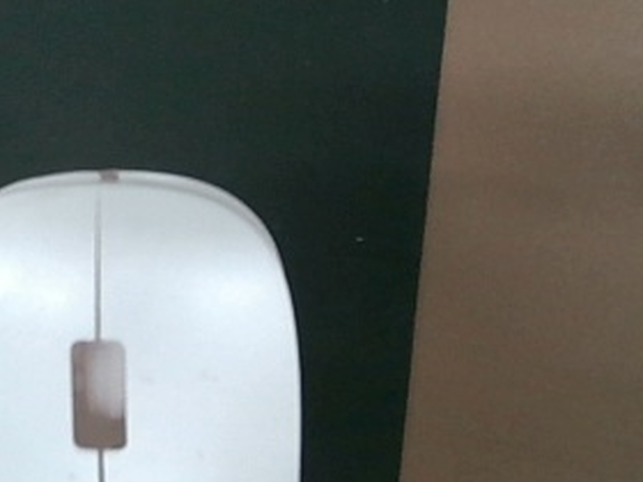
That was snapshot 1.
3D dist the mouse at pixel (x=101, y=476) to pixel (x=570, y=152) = 203mm
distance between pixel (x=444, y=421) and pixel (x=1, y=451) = 206mm
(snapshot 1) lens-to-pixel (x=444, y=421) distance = 309mm
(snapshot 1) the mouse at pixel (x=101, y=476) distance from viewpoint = 127mm
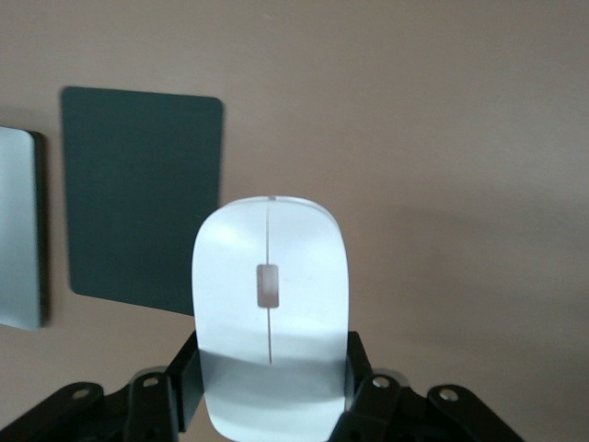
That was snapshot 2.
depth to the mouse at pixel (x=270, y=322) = 132mm
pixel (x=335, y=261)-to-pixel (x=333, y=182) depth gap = 179mm
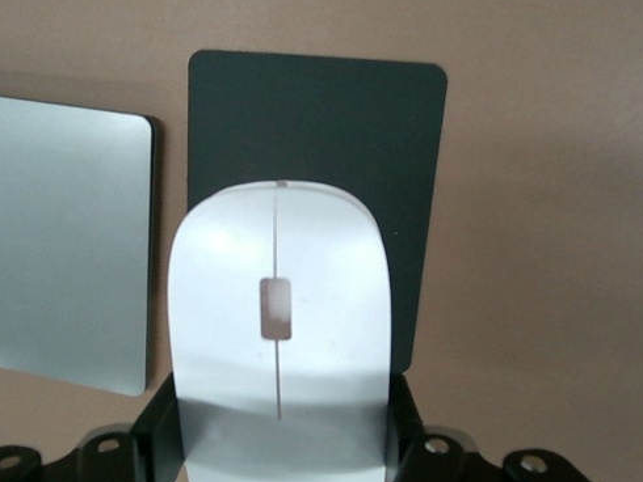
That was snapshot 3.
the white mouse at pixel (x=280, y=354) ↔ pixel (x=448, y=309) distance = 231mm
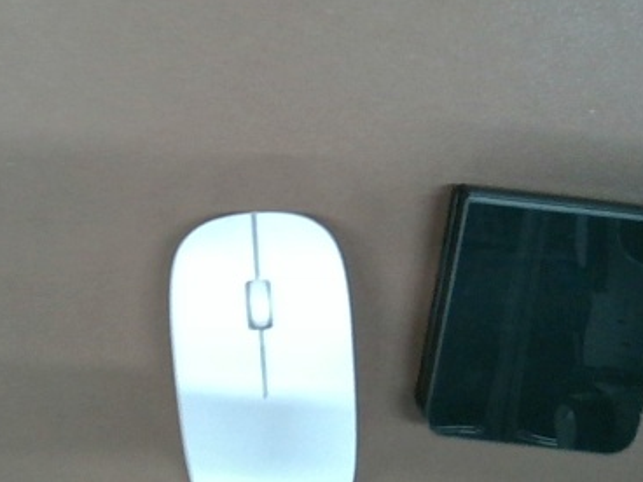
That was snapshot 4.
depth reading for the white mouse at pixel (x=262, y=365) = 216mm
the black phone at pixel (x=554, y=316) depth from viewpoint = 228mm
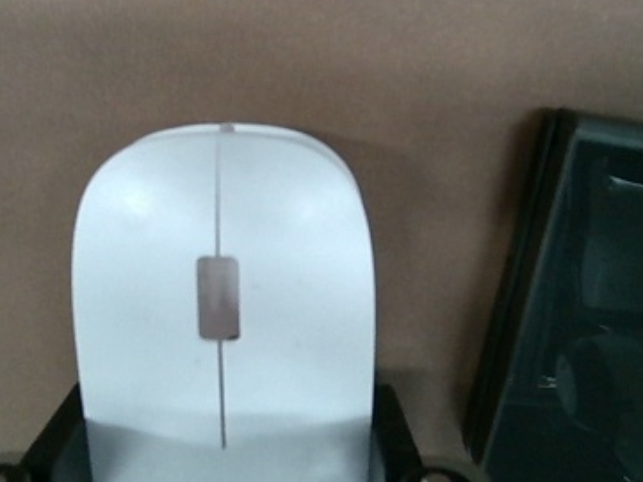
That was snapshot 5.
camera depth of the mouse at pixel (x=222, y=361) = 133mm
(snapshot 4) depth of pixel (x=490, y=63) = 222mm
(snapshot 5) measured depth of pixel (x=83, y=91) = 136mm
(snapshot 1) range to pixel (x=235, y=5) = 273mm
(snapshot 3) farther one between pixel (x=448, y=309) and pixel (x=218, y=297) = pixel (x=448, y=309)
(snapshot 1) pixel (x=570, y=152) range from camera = 288mm
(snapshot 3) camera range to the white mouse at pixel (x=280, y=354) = 132mm
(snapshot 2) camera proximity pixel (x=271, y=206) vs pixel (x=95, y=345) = pixel (x=271, y=206)
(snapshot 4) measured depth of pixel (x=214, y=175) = 222mm
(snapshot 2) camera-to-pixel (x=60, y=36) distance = 319mm
